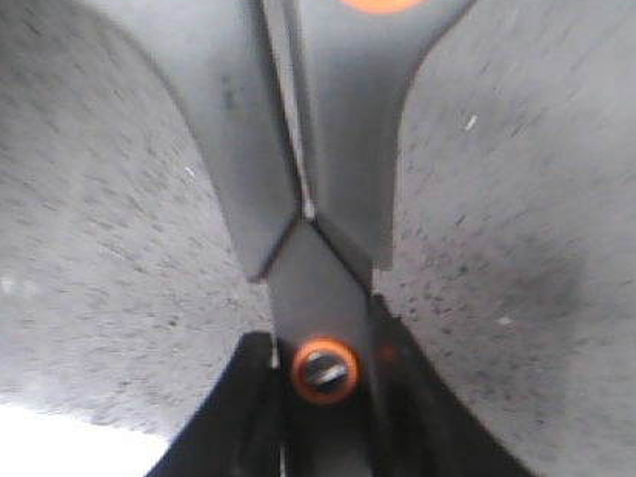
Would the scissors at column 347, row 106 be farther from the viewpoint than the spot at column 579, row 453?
no
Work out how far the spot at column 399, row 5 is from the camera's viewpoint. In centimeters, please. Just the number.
10.1
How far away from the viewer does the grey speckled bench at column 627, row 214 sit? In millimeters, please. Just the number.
333
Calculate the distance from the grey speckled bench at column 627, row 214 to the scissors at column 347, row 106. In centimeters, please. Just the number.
26.3
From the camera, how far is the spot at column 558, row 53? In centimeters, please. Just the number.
33.6
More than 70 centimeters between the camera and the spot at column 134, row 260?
no
